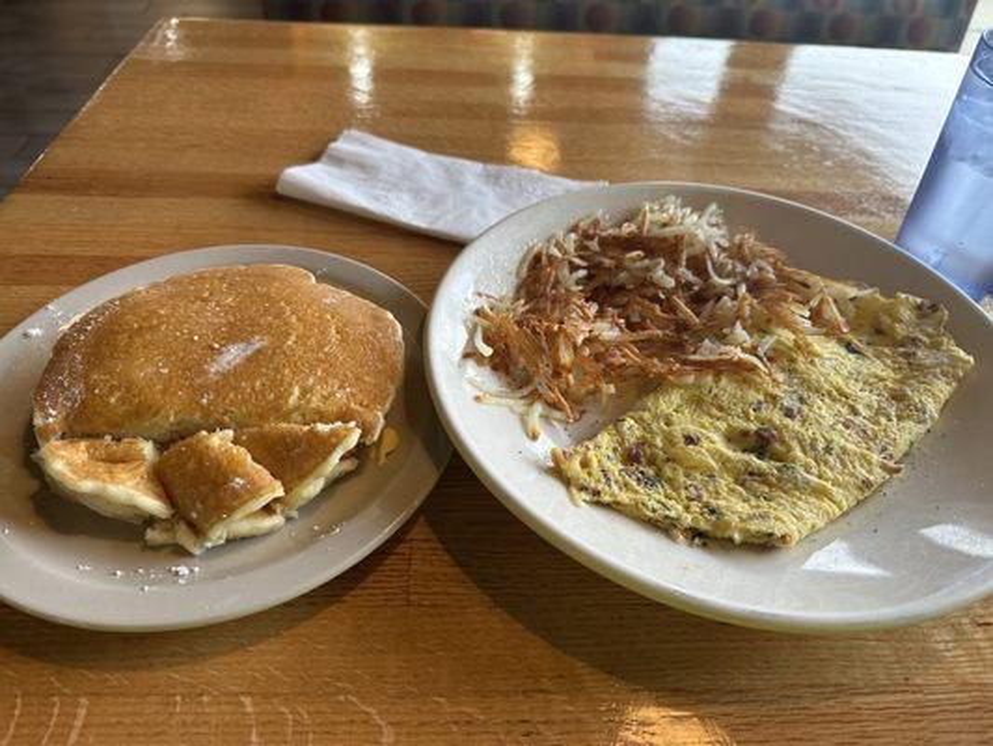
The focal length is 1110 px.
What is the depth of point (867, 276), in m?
0.550
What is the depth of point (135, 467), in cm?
42.2
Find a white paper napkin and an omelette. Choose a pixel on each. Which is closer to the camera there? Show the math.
White paper napkin: at (418, 185), depth ≈ 65.9 cm
Omelette: at (779, 429), depth ≈ 47.6 cm
Comparison: 47.6 < 65.9
Closer: omelette
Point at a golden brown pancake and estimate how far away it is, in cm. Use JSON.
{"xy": [220, 359], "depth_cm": 45.3}
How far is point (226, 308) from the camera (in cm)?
47.6
